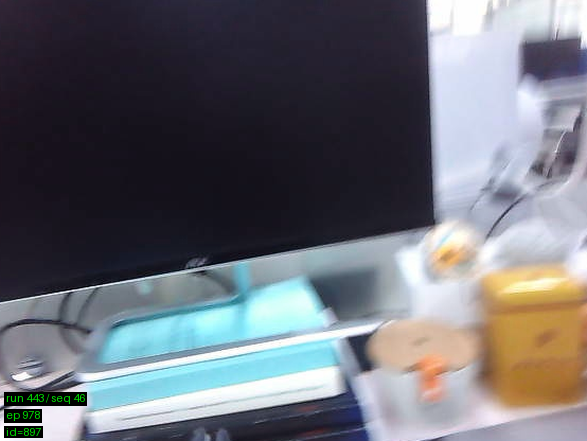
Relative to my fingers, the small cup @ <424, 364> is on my right.
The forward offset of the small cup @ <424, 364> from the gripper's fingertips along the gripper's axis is 268 mm.
